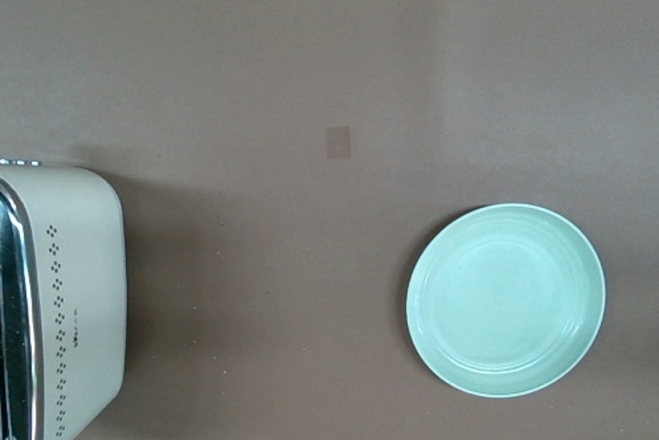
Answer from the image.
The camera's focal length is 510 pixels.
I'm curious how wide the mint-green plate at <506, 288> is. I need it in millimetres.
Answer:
approximately 199 mm
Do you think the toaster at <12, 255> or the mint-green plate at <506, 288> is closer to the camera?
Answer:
the toaster
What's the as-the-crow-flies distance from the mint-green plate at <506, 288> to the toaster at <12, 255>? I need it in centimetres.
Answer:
approximately 43.5 cm
